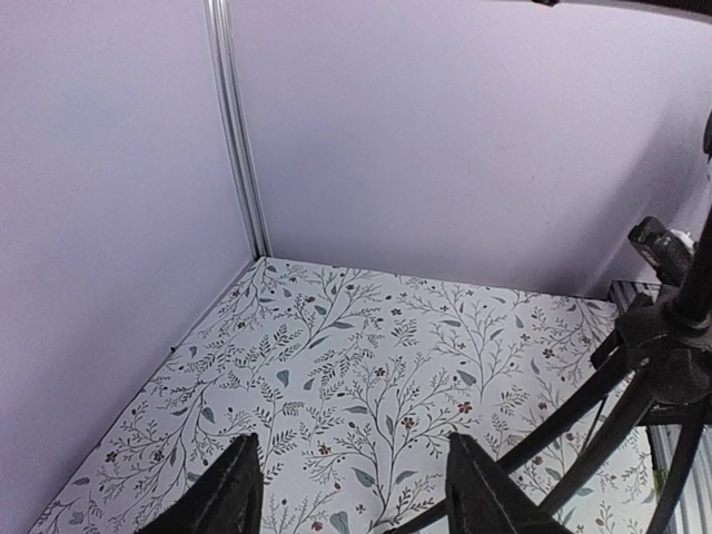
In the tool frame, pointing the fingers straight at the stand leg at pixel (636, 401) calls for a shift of 6 inches right and 2 inches down.
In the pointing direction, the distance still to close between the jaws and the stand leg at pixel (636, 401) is 2 inches.
